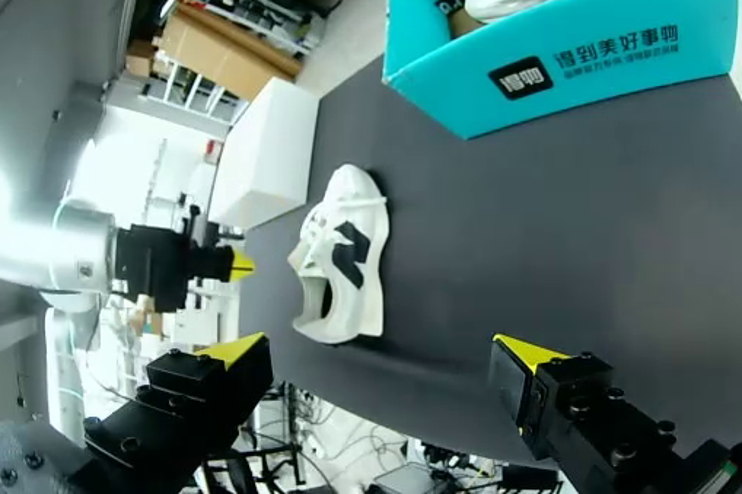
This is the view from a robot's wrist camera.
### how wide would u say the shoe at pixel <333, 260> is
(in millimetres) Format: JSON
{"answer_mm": 130}

